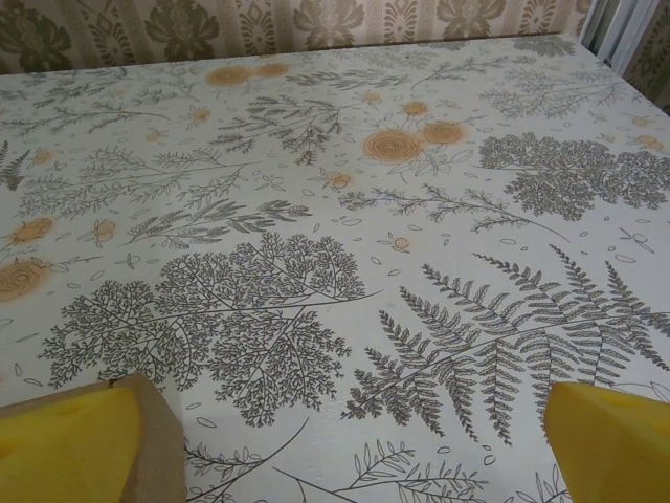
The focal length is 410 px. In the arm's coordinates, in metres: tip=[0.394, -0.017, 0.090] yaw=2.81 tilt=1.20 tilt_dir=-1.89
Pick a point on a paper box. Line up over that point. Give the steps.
Paper box: at (158, 451)
Where the gripper would land: (349, 493)
Error right in the image ≈ -0.063 m
Error up in the image ≈ 0.007 m
Image right, in the arm's axes = (cos(yaw), sin(yaw)) = (cos(2.81), sin(2.81)) = (-0.946, 0.326)
Image up, in the arm's axes = (-sin(yaw), cos(yaw)) = (-0.326, -0.946)
Move = error right · image right + error up · image up = -0.063 · (-0.946, 0.326) + 0.007 · (-0.326, -0.946) = (0.057, -0.027) m
Target = tip + move = (0.394, -0.017) + (0.057, -0.027) = (0.451, -0.044) m
Distance to move = √(0.057² + (-0.027)²) = 0.063 m
Already lined up (within 0.02 m)? 0.063 ≥ 0.02, so no
